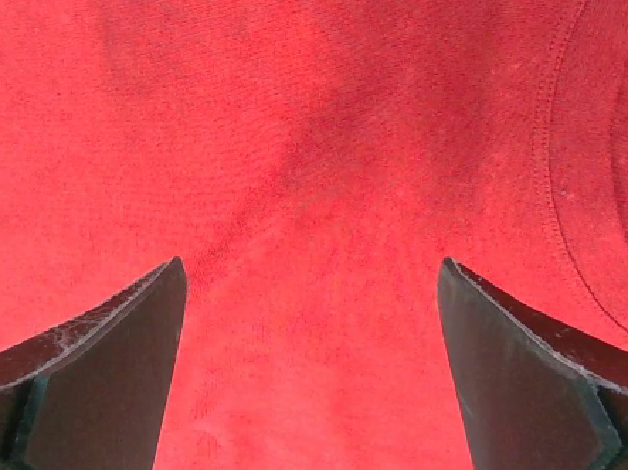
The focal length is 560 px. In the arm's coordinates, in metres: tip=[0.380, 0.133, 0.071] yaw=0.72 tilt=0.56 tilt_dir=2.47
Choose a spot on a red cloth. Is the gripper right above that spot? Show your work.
Red cloth: at (311, 78)
Spot straight below the gripper: (328, 207)
Gap right in the image ≈ -0.006 m
Gap up in the image ≈ 0.046 m
Image right, in the arm's axes = (cos(yaw), sin(yaw)) = (cos(0.72), sin(0.72)) = (0.752, 0.659)
Image up, in the arm's axes = (-sin(yaw), cos(yaw)) = (-0.659, 0.752)
Move = gap right × image right + gap up × image up = -0.006 × (0.752, 0.659) + 0.046 × (-0.659, 0.752) = (-0.035, 0.031) m
New position = tip + move = (0.380, 0.133) + (-0.035, 0.031) = (0.345, 0.164) m
Length of the move = √((-0.035)² + 0.031²) = 0.047 m
Lined up (within 0.02 m)? 0.047 ≥ 0.02, so no
